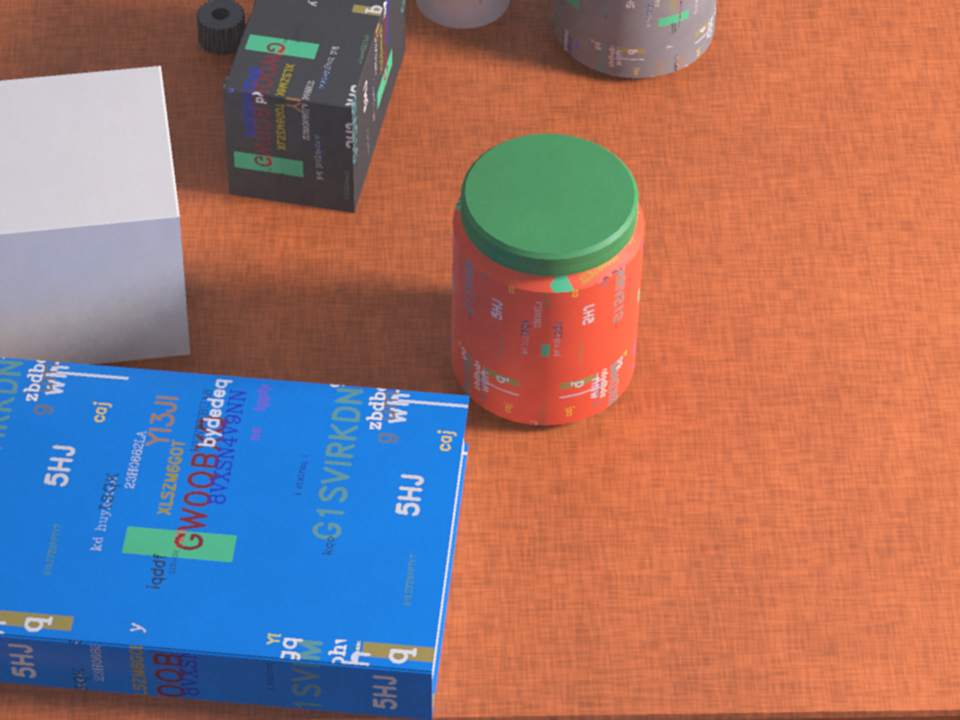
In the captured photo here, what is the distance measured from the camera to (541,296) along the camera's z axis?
1.504 metres

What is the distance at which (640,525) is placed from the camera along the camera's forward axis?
1538 mm

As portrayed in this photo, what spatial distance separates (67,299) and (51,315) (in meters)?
0.013

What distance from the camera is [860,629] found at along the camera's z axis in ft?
4.916

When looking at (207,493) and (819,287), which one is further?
(819,287)

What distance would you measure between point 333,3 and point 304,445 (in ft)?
0.861

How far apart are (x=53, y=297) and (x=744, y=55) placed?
414mm

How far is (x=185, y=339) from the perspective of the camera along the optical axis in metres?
1.596

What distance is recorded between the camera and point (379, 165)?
1695 mm

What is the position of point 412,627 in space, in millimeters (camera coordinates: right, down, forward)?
(-30, 117, 1452)

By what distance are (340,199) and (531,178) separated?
0.560 feet

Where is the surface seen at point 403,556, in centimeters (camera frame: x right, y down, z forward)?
(-3.4, 8.8, 147.9)

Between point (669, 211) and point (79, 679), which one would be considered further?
point (669, 211)

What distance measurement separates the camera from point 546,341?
1.526 metres

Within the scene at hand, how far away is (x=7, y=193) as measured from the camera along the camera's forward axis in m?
1.542

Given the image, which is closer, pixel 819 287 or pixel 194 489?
pixel 194 489

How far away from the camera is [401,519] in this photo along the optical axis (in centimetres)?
149.3
